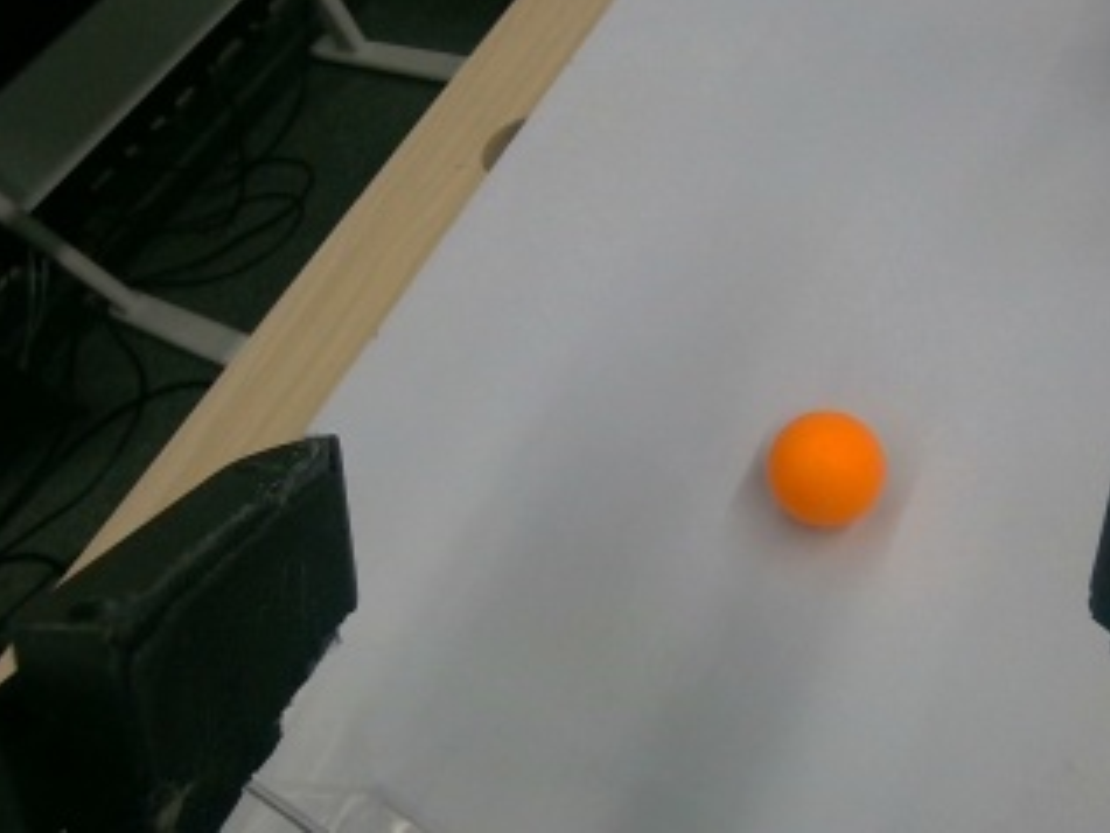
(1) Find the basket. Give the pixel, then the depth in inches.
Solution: I'd need a view that shows the basket, and this one doesn't.
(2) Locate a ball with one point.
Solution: column 824, row 467
